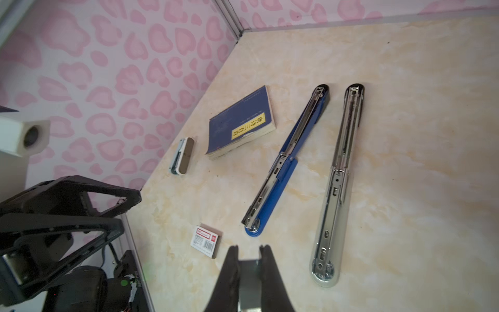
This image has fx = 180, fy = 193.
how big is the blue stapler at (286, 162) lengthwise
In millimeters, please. about 287 millimetres
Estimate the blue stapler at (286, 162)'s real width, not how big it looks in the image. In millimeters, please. about 37 millimetres
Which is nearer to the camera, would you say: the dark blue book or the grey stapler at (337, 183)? the grey stapler
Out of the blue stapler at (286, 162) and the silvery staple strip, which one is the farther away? the blue stapler
